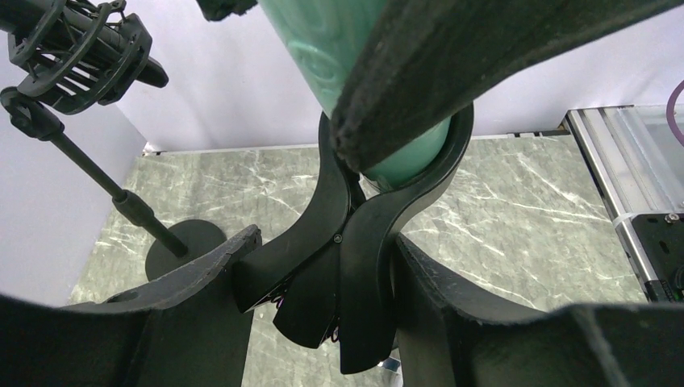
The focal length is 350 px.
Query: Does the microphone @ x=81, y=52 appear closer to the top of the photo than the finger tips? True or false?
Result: true
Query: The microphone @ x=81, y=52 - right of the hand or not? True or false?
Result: false
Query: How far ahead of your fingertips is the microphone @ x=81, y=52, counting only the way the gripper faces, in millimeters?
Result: around 117 mm
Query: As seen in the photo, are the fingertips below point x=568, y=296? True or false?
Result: false
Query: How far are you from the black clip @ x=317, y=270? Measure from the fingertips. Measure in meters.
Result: around 0.045 m
